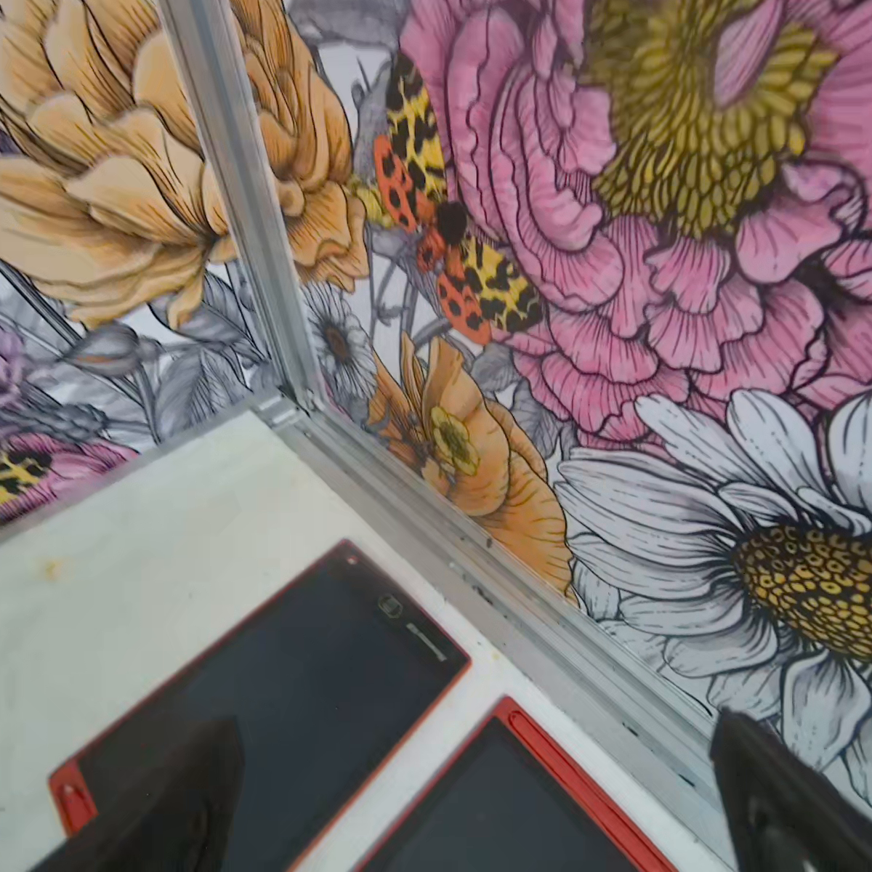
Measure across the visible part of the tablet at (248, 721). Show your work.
Real size ~ 14.1 cm
Edge pixels: (198, 658), (330, 822)
Size in the image = sqrt((330 - 198)**2 + (822 - 658)**2) = 211 px
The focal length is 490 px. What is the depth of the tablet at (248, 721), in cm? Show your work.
Depth = focal length * real size / size in the image = 490 * 14.1 / 211 = 32.7 cm
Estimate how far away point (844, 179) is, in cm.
16.7
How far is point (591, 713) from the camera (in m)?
0.34
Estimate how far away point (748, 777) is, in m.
0.08
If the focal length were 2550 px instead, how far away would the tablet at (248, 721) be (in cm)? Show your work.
Depth = focal length * real size / size in the image = 2550 * 14.1 / 211 = 170.4 cm
